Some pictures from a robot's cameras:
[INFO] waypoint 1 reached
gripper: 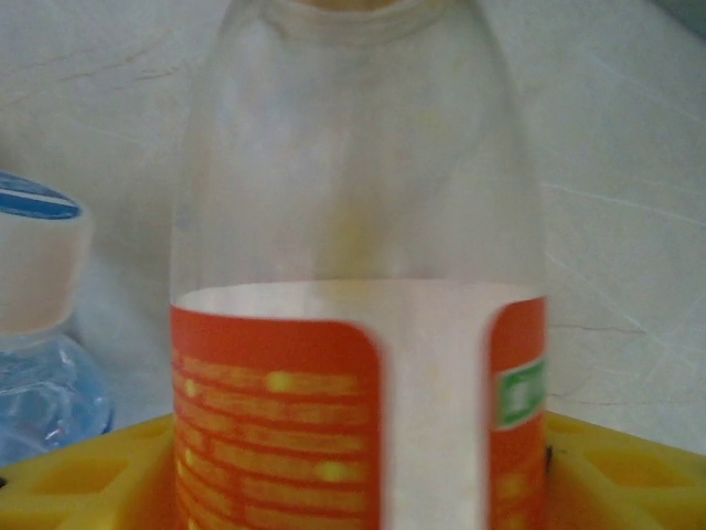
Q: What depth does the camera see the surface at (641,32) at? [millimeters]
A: 88 millimetres
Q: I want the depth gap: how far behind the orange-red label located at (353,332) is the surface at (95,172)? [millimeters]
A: 56 millimetres
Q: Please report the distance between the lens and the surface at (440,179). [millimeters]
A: 100 millimetres
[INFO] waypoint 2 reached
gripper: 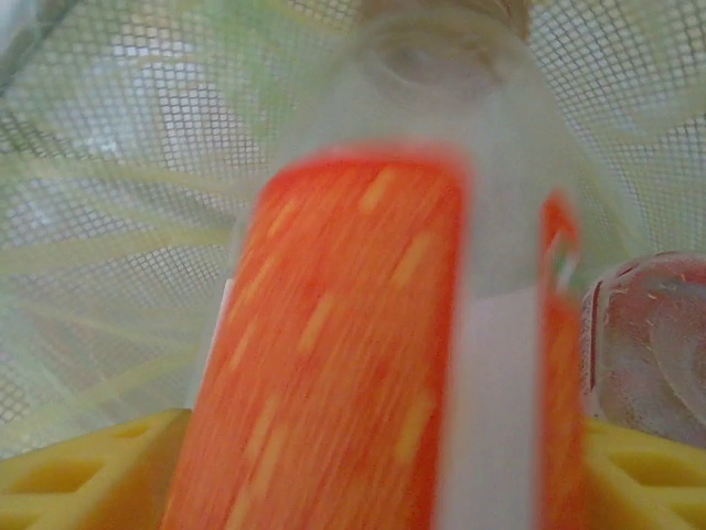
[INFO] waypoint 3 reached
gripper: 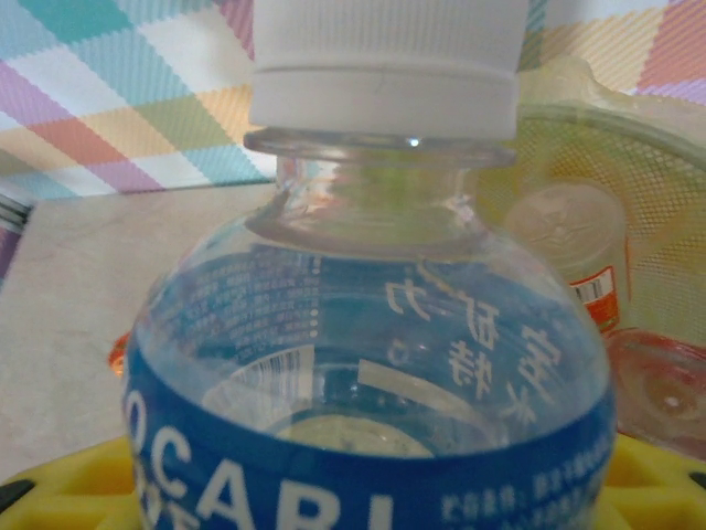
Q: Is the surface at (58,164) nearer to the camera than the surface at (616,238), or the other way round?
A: The surface at (616,238)
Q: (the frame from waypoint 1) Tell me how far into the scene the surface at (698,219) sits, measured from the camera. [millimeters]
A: 92 millimetres
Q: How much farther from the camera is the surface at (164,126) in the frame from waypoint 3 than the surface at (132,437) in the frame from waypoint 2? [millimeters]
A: 450 millimetres
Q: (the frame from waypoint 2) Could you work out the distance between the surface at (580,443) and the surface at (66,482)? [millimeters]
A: 84 millimetres
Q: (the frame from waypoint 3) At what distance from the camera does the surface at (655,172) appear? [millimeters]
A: 187 millimetres
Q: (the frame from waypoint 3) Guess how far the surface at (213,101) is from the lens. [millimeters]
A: 478 millimetres
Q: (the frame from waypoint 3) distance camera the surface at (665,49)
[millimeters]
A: 367 millimetres
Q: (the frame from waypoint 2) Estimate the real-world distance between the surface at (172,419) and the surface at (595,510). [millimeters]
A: 72 millimetres
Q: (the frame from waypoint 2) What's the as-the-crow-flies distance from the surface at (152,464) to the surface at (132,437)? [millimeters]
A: 8 millimetres
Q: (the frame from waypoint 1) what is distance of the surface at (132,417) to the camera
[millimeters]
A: 115 millimetres
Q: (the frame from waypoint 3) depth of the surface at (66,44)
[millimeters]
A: 421 millimetres
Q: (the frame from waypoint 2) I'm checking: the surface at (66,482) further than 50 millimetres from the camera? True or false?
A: True
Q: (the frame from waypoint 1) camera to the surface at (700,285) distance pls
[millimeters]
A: 94 millimetres
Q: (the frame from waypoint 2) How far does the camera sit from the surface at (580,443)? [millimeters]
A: 70 millimetres
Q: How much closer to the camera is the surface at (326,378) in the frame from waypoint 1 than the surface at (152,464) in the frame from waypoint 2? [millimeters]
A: 21 millimetres
